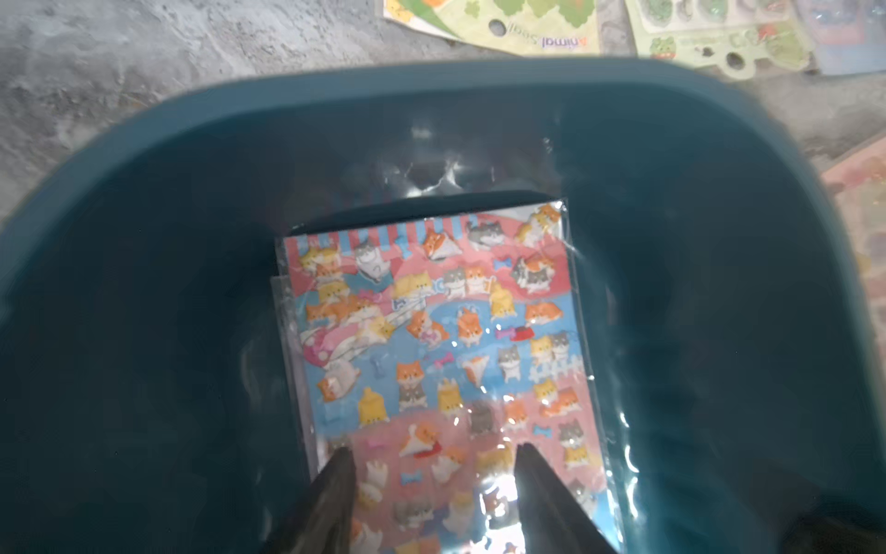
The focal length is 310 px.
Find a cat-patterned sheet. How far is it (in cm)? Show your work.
Location: (441, 341)
Edges: (302, 412), (585, 374)
Size in the image = sqrt((585 - 302)^2 + (412 - 374)^2) = 286 px
Physical size: about 10.2 cm
Distance = focal length * physical size / size in the image = 310 * 10.2 / 286 = 11.1 cm
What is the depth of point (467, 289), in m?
0.115
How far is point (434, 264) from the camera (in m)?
0.113
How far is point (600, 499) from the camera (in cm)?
11.8
